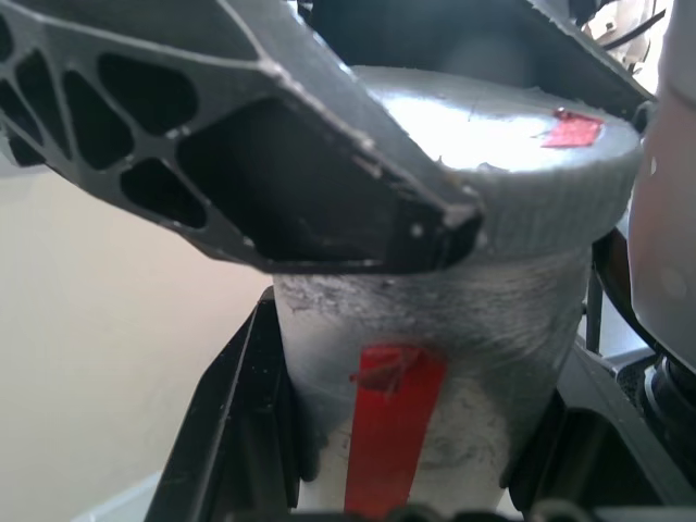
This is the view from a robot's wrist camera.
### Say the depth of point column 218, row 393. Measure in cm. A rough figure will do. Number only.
6

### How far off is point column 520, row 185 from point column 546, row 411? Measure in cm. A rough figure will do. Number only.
4

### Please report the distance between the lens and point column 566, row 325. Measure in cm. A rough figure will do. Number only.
6

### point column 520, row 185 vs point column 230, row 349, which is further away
point column 230, row 349

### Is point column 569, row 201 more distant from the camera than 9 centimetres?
No.

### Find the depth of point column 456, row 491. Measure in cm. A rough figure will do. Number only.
7

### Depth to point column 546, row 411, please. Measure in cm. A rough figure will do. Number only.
6

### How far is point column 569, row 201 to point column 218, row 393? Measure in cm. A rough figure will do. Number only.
5

